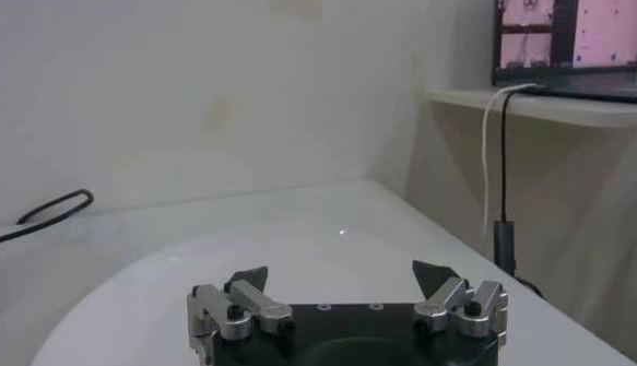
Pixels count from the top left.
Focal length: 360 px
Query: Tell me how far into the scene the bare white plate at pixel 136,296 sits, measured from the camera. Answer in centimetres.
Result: 34.0 cm.
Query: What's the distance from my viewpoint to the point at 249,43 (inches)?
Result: 23.5 in.
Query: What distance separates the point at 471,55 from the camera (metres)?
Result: 0.713 m.
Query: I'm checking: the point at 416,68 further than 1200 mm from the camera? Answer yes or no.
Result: No.
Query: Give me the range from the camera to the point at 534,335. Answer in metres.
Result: 0.287 m.
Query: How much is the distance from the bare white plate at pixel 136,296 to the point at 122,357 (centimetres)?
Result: 7.8 cm.
